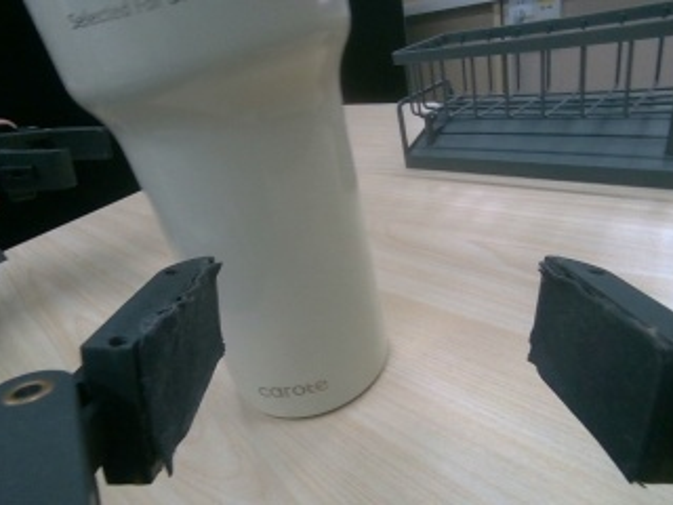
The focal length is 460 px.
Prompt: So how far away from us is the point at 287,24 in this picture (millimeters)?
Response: About 126 mm.

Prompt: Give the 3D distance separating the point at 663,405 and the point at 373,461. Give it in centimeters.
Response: Close to 12.8 cm.

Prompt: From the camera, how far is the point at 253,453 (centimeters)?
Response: Looks like 18.8 cm.

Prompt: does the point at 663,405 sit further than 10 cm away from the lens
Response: no

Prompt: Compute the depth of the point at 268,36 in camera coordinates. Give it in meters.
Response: Depth: 0.125 m.

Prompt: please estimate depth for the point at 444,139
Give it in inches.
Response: It's 17.0 in away.

